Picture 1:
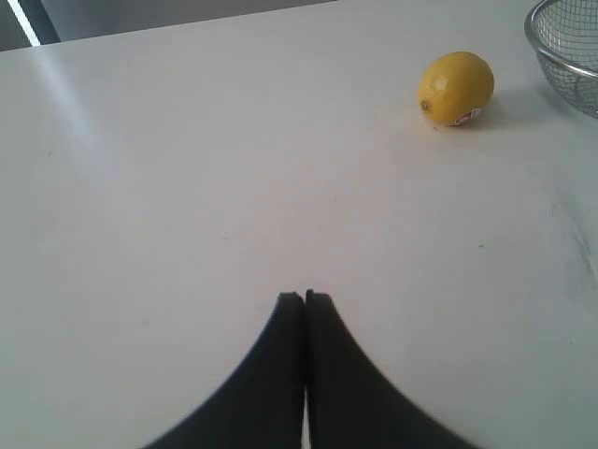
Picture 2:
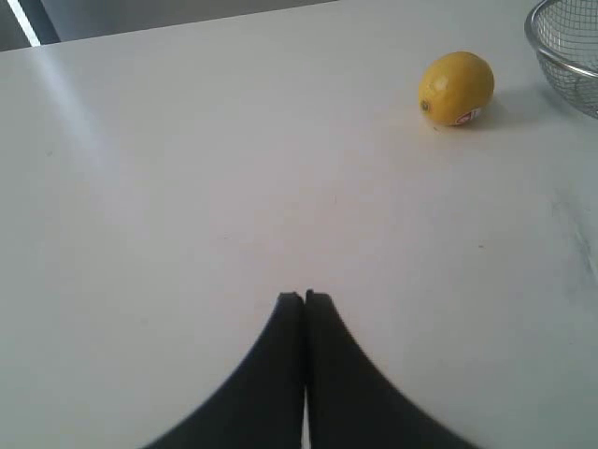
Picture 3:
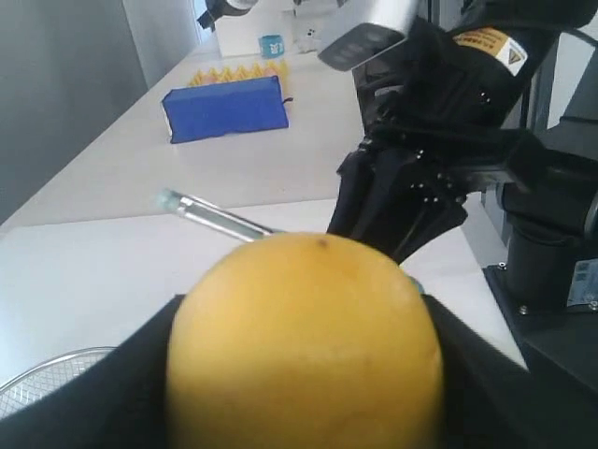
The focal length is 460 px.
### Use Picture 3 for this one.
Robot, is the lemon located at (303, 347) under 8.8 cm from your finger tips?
yes

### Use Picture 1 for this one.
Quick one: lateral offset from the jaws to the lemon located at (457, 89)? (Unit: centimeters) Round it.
right 12 cm

